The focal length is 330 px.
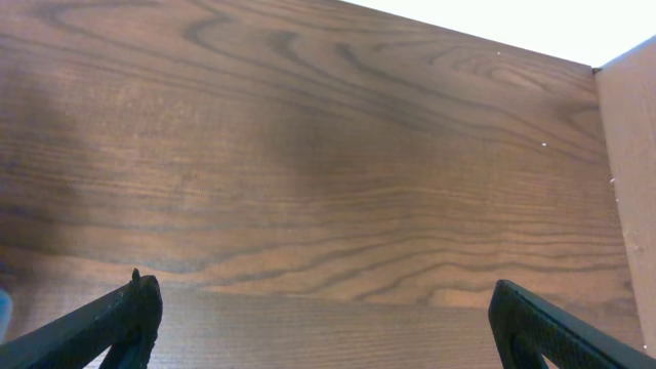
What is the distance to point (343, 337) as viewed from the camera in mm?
309

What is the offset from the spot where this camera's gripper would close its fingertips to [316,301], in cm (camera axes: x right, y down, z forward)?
(-0.8, 7.7, 21.8)

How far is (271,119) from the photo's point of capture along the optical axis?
0.35 m

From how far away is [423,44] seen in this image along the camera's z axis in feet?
1.40

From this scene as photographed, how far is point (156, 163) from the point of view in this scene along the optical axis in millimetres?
311

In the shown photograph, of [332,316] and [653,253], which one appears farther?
[653,253]

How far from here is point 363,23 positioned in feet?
1.35

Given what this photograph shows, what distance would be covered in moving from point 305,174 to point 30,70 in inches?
10.75

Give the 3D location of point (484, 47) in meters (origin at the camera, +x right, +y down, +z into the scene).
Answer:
(0.218, -0.185, 0.452)

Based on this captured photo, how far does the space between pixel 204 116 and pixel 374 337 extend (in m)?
0.27

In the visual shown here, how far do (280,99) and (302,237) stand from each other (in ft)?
0.49

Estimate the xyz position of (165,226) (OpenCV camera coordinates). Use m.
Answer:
(-0.144, 0.039, 0.299)

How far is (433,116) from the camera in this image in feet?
1.31

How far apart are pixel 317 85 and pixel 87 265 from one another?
0.28 m

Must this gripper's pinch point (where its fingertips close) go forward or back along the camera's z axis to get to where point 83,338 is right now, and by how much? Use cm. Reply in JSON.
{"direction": "back", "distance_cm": 2.9}

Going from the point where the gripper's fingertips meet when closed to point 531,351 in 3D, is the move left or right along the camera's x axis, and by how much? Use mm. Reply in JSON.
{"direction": "right", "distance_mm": 52}

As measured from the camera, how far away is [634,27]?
43.2 centimetres

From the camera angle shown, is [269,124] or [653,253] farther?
[653,253]

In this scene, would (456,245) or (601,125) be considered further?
(601,125)

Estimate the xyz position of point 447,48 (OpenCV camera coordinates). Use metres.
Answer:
(0.161, -0.177, 0.435)

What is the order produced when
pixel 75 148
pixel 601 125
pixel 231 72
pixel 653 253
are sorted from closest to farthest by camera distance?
pixel 75 148 → pixel 231 72 → pixel 653 253 → pixel 601 125

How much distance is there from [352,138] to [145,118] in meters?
0.21

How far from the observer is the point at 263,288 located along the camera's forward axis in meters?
0.30

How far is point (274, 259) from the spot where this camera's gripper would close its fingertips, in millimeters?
227

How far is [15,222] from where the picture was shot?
0.27 m

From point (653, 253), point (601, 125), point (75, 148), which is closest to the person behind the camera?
point (75, 148)

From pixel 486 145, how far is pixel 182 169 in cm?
35.0
